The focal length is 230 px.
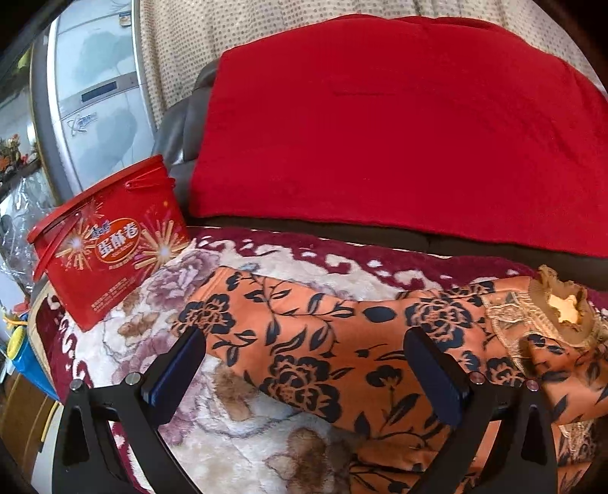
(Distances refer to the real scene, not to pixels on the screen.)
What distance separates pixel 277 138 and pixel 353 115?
0.153 meters

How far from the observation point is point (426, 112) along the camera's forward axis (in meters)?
0.297

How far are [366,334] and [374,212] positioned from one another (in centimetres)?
21.4

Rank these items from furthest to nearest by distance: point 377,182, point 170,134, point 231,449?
1. point 170,134
2. point 377,182
3. point 231,449

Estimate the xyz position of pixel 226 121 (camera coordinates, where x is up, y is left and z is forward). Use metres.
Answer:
(0.332, 0.183, 0.461)

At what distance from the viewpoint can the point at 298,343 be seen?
8.05 inches

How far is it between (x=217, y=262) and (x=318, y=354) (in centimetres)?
23.2

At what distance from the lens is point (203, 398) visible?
0.571ft

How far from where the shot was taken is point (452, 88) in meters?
0.267

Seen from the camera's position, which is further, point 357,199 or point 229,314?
point 357,199

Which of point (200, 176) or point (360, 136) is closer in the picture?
point (360, 136)

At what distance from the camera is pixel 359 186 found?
0.352 m

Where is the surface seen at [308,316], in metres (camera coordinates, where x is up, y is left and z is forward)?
(-0.056, -0.005, 0.228)

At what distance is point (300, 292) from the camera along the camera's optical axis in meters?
0.258

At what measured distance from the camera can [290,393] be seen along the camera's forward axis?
158 mm

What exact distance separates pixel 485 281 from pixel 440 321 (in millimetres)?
109

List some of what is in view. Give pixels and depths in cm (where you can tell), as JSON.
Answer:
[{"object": "silver fridge", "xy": [95, 95]}, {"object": "red cloth", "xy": [399, 133], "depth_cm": 32.1}, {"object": "red snack tub", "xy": [110, 243], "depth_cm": 28.0}, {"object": "floral blanket", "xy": [243, 433], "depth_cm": 15.1}]

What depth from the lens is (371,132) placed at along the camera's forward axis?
339mm
